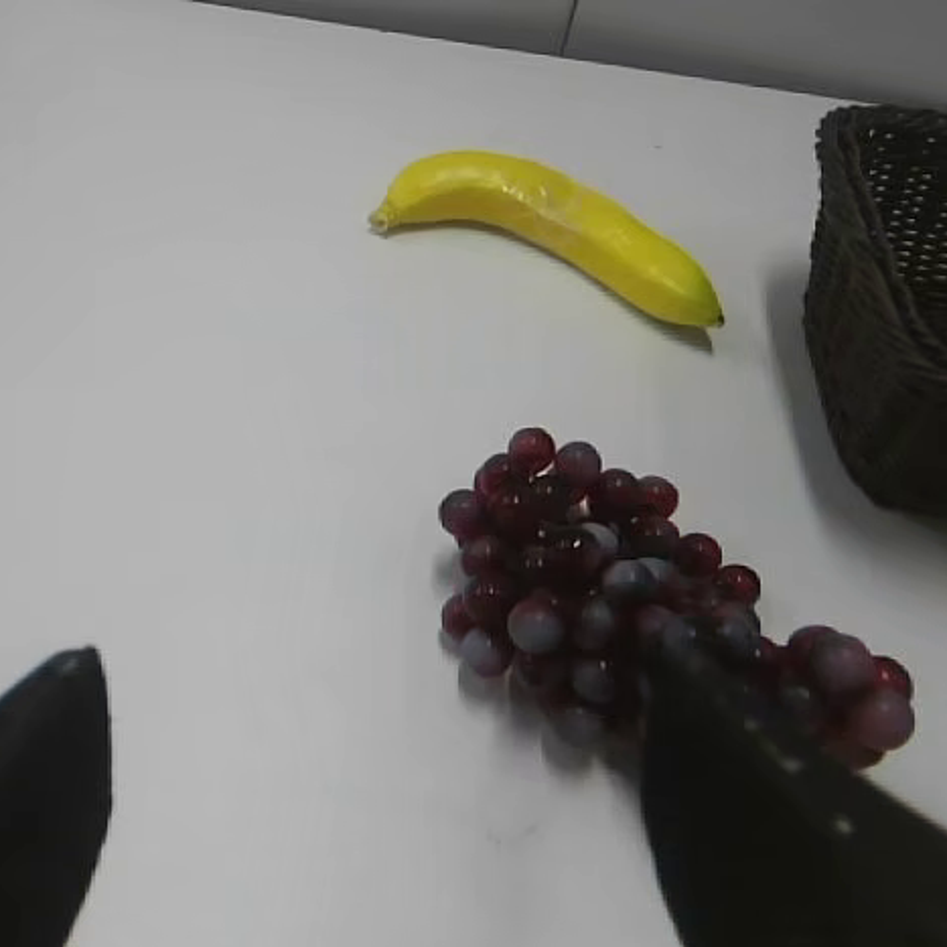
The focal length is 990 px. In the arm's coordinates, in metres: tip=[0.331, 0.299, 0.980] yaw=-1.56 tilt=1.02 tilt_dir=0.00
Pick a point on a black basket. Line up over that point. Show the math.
Black basket: at (893, 406)
Going straight down, the gripper lands: below the picture
Gap right in the picture ≈ 0.211 m
Gap up in the picture ≈ 0.208 m
Picture right, in the arm's axes = (cos(yaw), sin(yaw)) = (cos(-1.56), sin(-1.56)) = (0.011, -1.000)
Picture up, in the arm's axes = (-sin(yaw), cos(yaw)) = (1.000, 0.011)
Move = gap right · picture right + gap up · picture up = 0.211 · (0.011, -1.000) + 0.208 · (1.000, 0.011) = (0.210, -0.209) m
Target = tip + move = (0.331, 0.299) + (0.210, -0.209) = (0.541, 0.090) m
Length of the move = √(0.210² + (-0.209)²) = 0.296 m
Already lined up (within 0.02 m)? 0.296 ≥ 0.02, so no
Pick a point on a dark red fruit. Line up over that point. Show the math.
Dark red fruit: at (700, 552)
Going straight down, the gripper lands: below the picture
Gap right in the picture ≈ 0.132 m
Gap up in the picture ≈ 0.153 m
Picture right, in the arm's axes = (cos(yaw), sin(yaw)) = (cos(-1.56), sin(-1.56)) = (0.011, -1.000)
Picture up, in the arm's axes = (-sin(yaw), cos(yaw)) = (1.000, 0.011)
Move = gap right · picture right + gap up · picture up = 0.132 · (0.011, -1.000) + 0.153 · (1.000, 0.011) = (0.154, -0.130) m
Target = tip + move = (0.331, 0.299) + (0.154, -0.130) = (0.485, 0.169) m
Length of the move = √(0.154² + (-0.130)²) = 0.202 m
Already lined up (within 0.02 m)? 0.202 ≥ 0.02, so no
